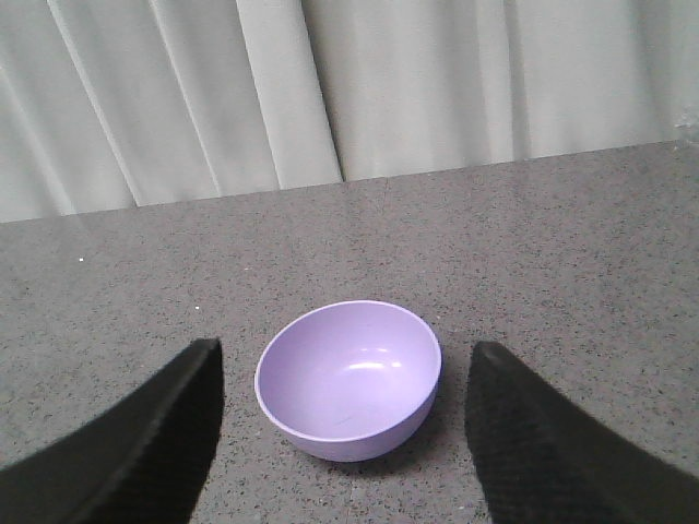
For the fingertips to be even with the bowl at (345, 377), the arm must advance 26.3 cm.
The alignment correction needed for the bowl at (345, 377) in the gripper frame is 0.1 cm to the right and 17.9 cm down.
